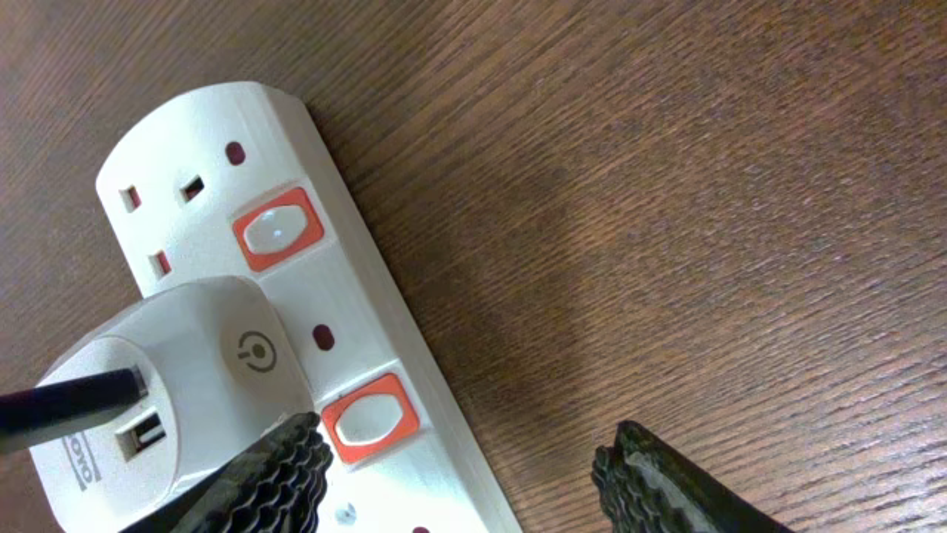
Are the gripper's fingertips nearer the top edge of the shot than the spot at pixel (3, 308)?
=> no
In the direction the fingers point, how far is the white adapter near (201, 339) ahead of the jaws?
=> 0.3 in
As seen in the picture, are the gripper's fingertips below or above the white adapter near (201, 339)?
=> below
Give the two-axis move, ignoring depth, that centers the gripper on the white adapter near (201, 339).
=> 2.1 in left / 0.7 in up
